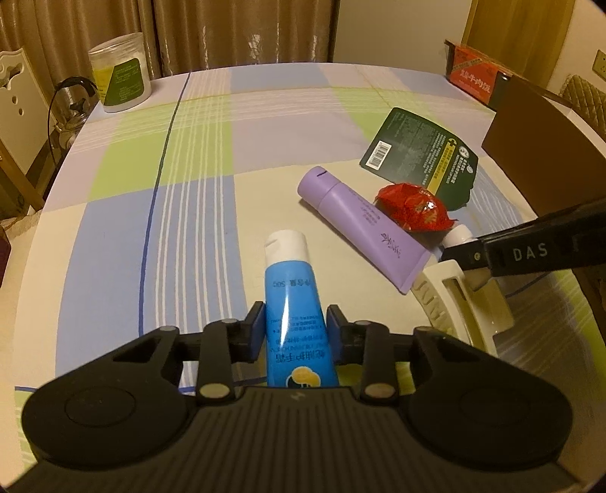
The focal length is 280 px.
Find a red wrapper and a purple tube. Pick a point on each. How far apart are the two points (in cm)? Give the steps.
Red wrapper: pixel (409, 204), depth ≈ 20.2 cm
Purple tube: pixel (394, 252), depth ≈ 19.3 cm
Difference in the image plane ≈ 3.9 cm
Depth difference = 20.2 - 19.3 = 0.9 cm
Straight-line distance = sqrt(difference in the image plane^2 + depth difference^2) = sqrt(3.9^2 + 0.9^2) = 4.0 cm
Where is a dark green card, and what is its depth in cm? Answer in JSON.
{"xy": [411, 149], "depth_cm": 25.7}
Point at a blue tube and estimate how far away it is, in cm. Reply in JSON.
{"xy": [299, 360], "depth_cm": 12.6}
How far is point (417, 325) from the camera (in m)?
0.174
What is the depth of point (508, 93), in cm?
24.3
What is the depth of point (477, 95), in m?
0.426
